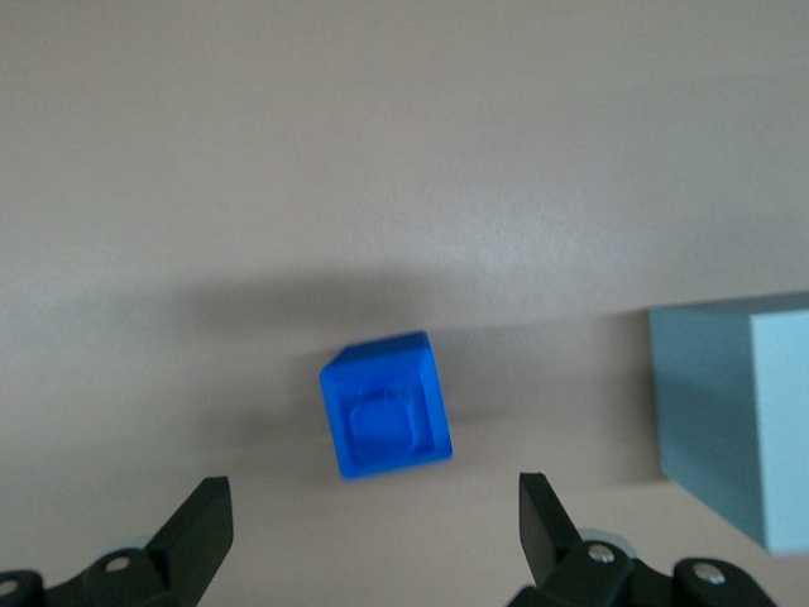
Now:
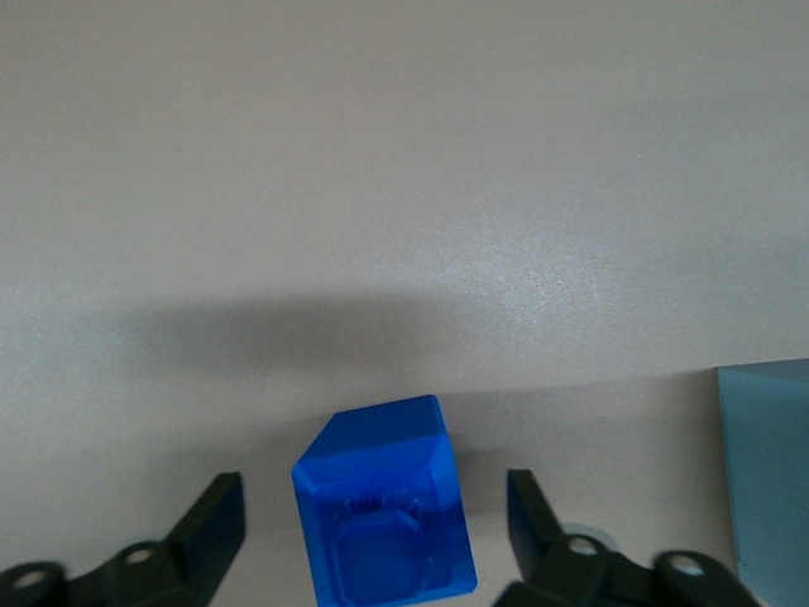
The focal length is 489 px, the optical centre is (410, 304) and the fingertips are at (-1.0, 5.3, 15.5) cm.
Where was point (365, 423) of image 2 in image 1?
[370, 349]
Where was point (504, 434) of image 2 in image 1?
[479, 360]
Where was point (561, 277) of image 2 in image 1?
[525, 236]
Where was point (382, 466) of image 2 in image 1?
[383, 372]
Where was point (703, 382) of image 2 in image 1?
[637, 320]
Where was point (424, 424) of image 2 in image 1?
[414, 345]
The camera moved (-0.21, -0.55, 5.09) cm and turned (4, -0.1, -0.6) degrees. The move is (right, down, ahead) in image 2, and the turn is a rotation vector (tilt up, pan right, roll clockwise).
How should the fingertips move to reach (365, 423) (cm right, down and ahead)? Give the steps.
In image 1: (370, 349)
Lens distortion: small
With the camera's turn undone = (370, 349) rotated by (-4, 0.1, 0.6) degrees = (370, 383)
Parallax in y = 383 − 423 = -40 px
Pixels from centre = 383 − 304 = 79 px
Depth = (focal length × move down − pixels from centre × move ahead) / parallax = (489 × (-0.55) − 79 × 5.09) / (-40) = (-268.95 − 402.11) / (-40) = -671.06 / (-40) = 16.8 cm
Right of the camera = (x − centre x) × depth / focal length = (365 − 410) × 16.8 / 489 = -1.5 cm
Down from the camera = (y − centre y) × depth / focal length = (423 − 304) × 16.8 / 489 = 4.1 cm
Offset = (right, down, depth) − fingertips = (-1.5, 4.1, 16.8) − (-1.0, 5.3, 15.5) = (-0.5, -1.2, 1.3) cm
Would closing now pinch that exact spot? maybe
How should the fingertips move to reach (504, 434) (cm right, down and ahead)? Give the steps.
In image 1: (479, 360)
Lens distortion: small
With the camera's turn undone = (479, 360) rotated by (-4, 0.1, 0.6) degrees = (480, 396)
Parallax in y = 396 − 434 = -38 px
Pixels from centre = 396 − 304 = 92 px
Depth = (focal length × move down − pixels from centre × move ahead) / parallax = (489 × (-0.55) − 92 × 5.09) / (-38) = (-268.95 − 468.28) / (-38) = -737.23 / (-38) = 19.4 cm
Right of the camera = (x − centre x) × depth / focal length = (504 − 410) × 19.4 / 489 = 3.7 cm
Down from the camera = (y − centre y) × depth / focal length = (434 − 304) × 19.4 / 489 = 5.2 cm
Offset = (right, down, depth) − fingertips = (3.7, 5.2, 19.4) − (-1.0, 5.3, 15.5) = (4.7, -0.1, 3.9) cm
Would closing now pinch that exact spot? no
